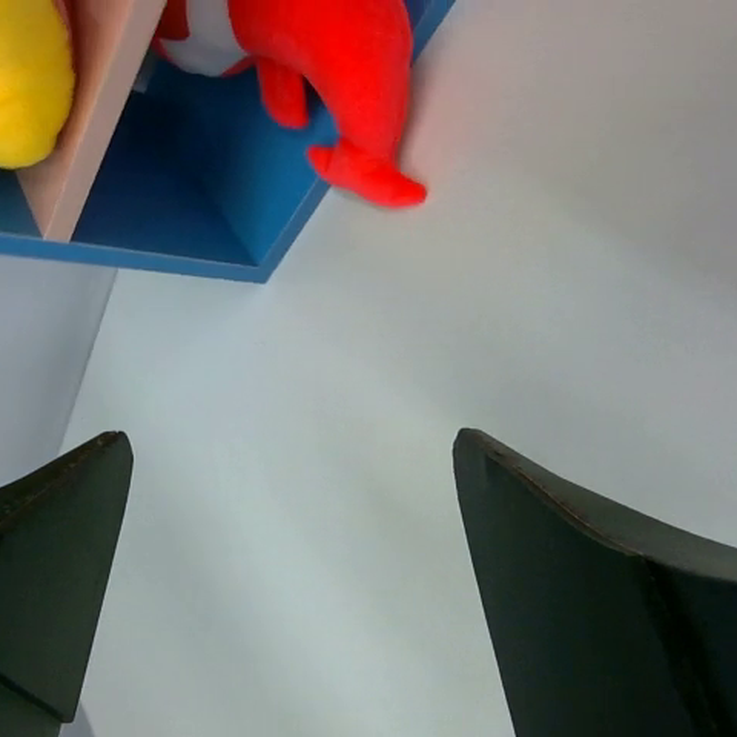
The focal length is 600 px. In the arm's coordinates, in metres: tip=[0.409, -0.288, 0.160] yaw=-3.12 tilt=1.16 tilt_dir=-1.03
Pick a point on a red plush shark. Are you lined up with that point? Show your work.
Red plush shark: at (347, 46)
Going straight down, the gripper lands at: (554, 427)
Gap right in the picture ≈ -0.055 m
Gap up in the picture ≈ 0.159 m
Picture right, in the arm's axes = (cos(yaw), sin(yaw)) = (cos(-3.12), sin(-3.12)) = (-1.000, -0.022)
Picture up, in the arm's axes = (-sin(yaw), cos(yaw)) = (0.022, -1.000)
Move = gap right × picture right + gap up × picture up = -0.055 × (-1.000, -0.022) + 0.159 × (0.022, -1.000) = (0.058, -0.158) m
Target = tip + move = (0.409, -0.288) + (0.058, -0.158) = (0.467, -0.446) m
Distance to move = √(0.058² + (-0.158)²) = 0.168 m
Lined up (within 0.02 m)? 0.168 ≥ 0.02, so no
